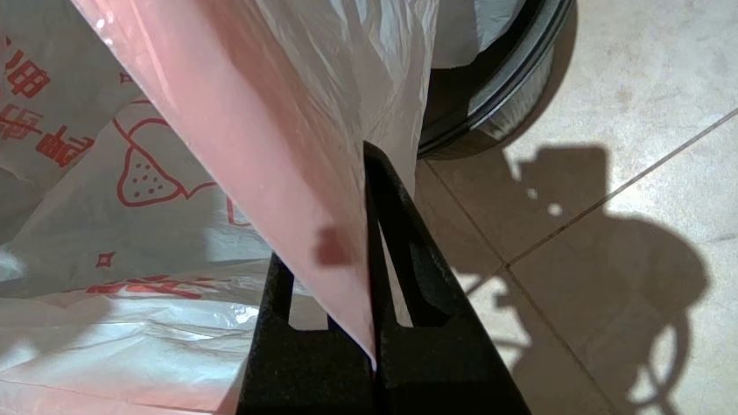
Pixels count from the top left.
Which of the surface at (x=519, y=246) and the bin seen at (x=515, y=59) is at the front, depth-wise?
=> The bin seen at (x=515, y=59).
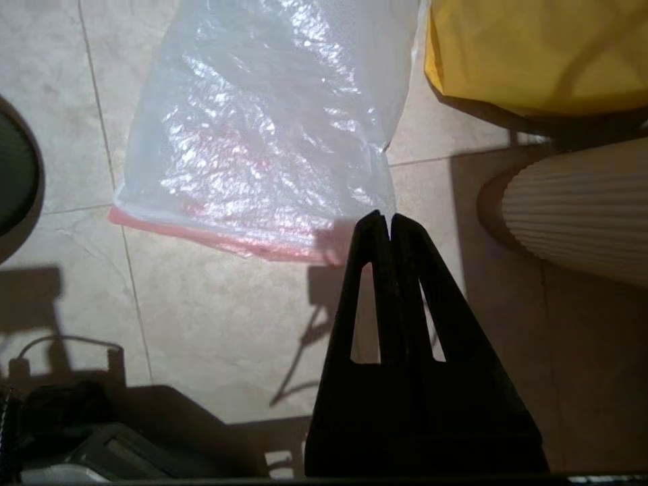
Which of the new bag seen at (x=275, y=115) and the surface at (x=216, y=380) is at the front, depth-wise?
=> The new bag seen at (x=275, y=115).
